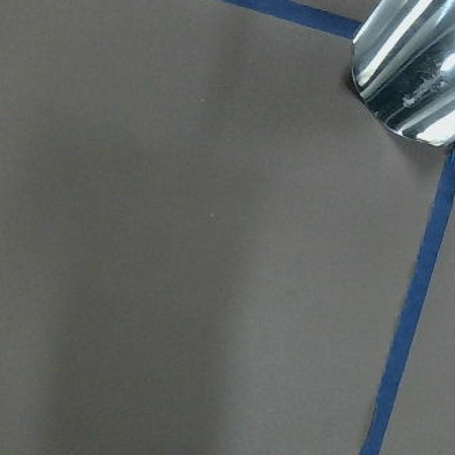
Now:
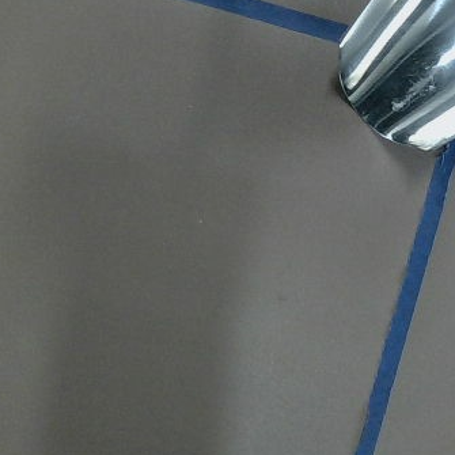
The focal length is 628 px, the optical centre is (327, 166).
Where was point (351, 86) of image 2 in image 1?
[362, 82]
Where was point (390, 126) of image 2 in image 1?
[401, 122]
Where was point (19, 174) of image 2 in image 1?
[31, 166]
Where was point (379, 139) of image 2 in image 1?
[390, 135]
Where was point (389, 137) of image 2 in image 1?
[399, 133]
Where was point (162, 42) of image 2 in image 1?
[175, 37]
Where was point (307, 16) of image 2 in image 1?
[320, 13]
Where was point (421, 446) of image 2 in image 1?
[428, 440]
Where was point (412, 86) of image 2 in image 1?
[423, 82]
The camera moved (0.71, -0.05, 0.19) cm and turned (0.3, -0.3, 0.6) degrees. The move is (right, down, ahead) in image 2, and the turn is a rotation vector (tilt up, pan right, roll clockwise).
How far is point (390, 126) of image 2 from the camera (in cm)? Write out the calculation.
Match in image 1: (401, 122)
Lens distortion: small
With the camera's turn undone = (401, 122) rotated by (-0.3, 0.3, -0.6) degrees = (404, 124)
Parallax in x = 404 − 390 = 14 px
Pixels from centre = 404 − 327 = 77 px
Depth = (focal length × move right − pixels from centre × move ahead) ÷ parallax = (628 × 0.71 − 77 × 0.19) ÷ 14 = (445.88 − 14.63) ÷ 14 = 431.25 ÷ 14 = 30.8 cm
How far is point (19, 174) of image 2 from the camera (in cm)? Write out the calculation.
Match in image 1: (31, 166)
Lens distortion: small
With the camera's turn undone = (31, 166) rotated by (-0.3, 0.3, -0.6) degrees = (35, 172)
Parallax in x = 35 − 19 = 16 px
Pixels from centre = 35 − 327 = -292 px
Depth = (focal length × move right − pixels from centre × move ahead) ÷ parallax = (628 × 0.71 − (-292) × 0.19) ÷ 16 = (445.88 − (-55.48)) ÷ 16 = 501.36 ÷ 16 = 31.3 cm
